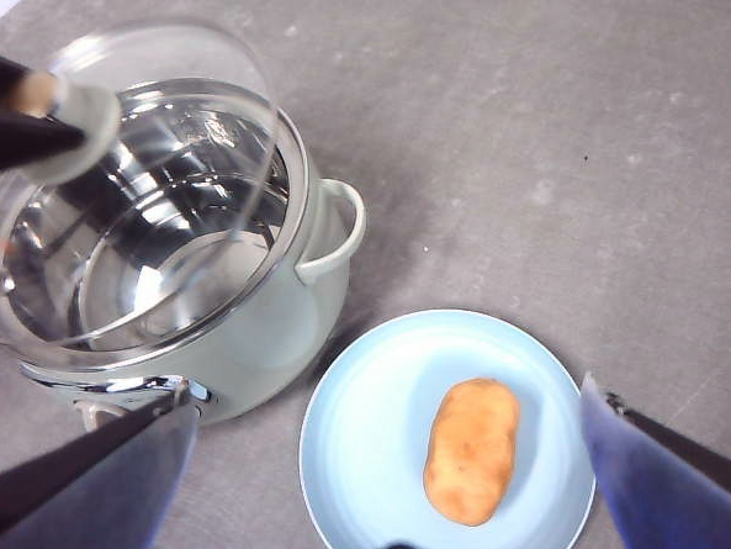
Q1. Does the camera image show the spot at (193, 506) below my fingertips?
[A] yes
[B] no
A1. A

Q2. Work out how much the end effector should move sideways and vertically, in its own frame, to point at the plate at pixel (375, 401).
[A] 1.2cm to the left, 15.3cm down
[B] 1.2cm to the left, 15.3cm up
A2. A

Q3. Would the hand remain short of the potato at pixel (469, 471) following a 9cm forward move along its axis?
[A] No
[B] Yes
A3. B

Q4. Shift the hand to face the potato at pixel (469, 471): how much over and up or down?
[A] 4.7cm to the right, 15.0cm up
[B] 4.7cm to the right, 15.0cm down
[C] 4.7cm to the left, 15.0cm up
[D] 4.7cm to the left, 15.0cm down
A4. B

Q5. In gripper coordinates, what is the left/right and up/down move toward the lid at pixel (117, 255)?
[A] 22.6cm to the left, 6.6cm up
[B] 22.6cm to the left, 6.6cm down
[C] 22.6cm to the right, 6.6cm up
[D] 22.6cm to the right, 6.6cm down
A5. B

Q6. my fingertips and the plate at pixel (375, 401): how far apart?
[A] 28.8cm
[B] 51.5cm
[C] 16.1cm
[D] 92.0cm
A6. A

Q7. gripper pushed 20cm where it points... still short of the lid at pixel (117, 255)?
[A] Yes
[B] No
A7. A

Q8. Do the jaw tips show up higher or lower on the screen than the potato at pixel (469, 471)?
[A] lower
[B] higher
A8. B

